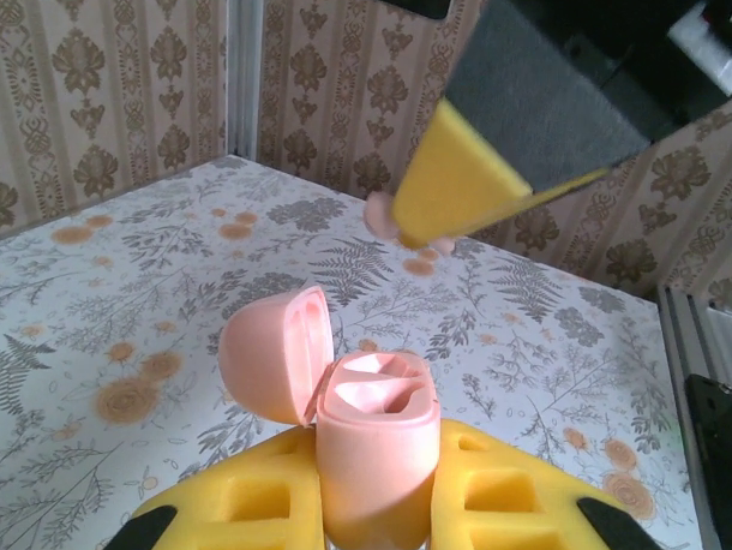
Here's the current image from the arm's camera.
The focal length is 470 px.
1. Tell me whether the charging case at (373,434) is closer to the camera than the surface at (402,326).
yes
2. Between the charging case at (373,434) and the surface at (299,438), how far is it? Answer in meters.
0.021m
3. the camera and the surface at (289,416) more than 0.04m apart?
yes
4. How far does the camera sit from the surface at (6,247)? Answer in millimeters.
490mm
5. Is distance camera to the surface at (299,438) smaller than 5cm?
no
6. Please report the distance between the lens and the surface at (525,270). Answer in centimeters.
64.5cm
